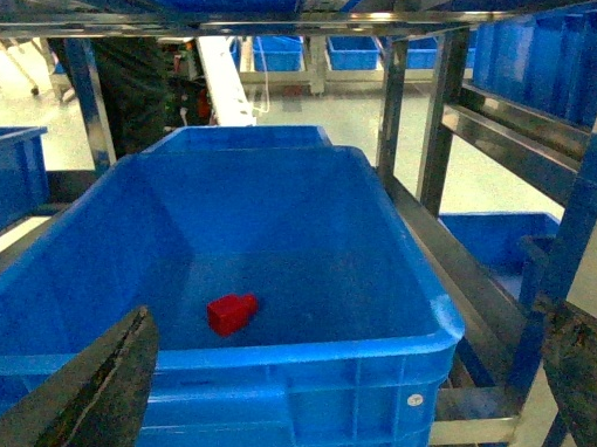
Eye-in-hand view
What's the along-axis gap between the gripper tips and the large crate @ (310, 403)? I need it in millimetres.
115 millimetres.
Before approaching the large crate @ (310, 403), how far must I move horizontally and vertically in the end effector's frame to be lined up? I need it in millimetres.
Left by 6 millimetres, down by 164 millimetres.
